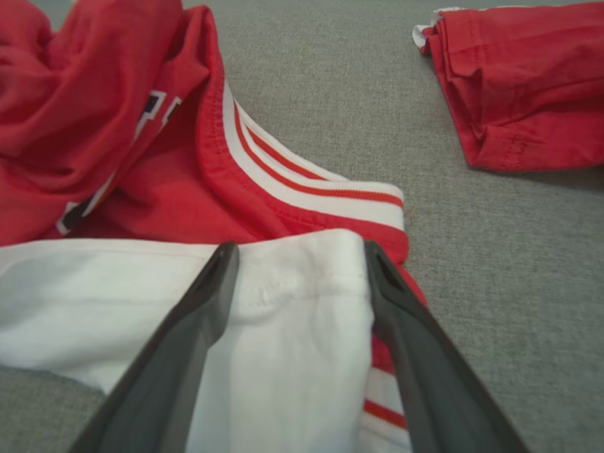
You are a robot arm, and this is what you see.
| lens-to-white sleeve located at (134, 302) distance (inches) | 3.6 |
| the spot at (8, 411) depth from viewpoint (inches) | 3.8 |
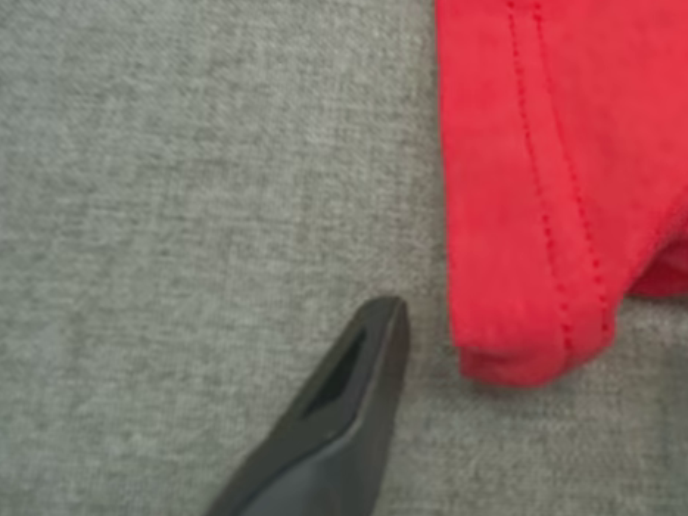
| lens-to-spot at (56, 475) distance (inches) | 3.8 |
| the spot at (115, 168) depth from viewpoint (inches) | 4.4 |
